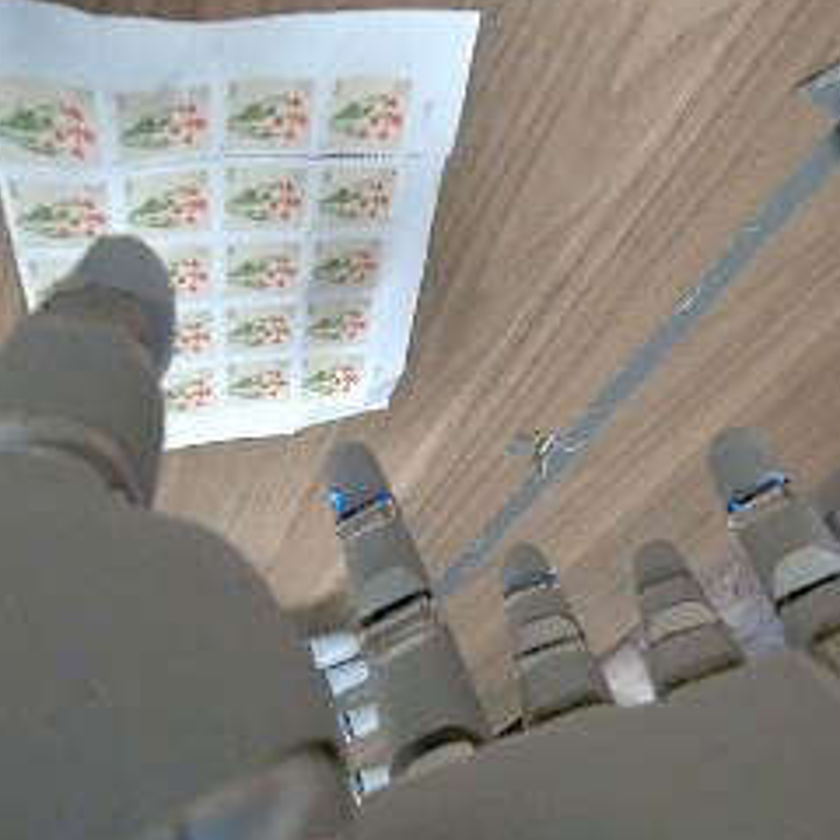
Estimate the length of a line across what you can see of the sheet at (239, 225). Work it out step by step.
Real size ≈ 10.7 cm
Edge pixels: (7, 217), (427, 233)
Apparent size = sqrt((427 - 7)^2 + (233 - 217)^2) = 420 px
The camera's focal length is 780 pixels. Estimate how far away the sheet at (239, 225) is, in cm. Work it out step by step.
Distance = focal length * real size / apparent size = 780 * 10.7 / 420 = 19.9 cm
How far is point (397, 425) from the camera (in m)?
0.300
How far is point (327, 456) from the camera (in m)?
0.302
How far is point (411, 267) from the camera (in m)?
0.234
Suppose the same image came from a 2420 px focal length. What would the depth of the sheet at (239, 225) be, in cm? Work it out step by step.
Distance = focal length * real size / apparent size = 2420 * 10.7 / 420 = 61.7 cm
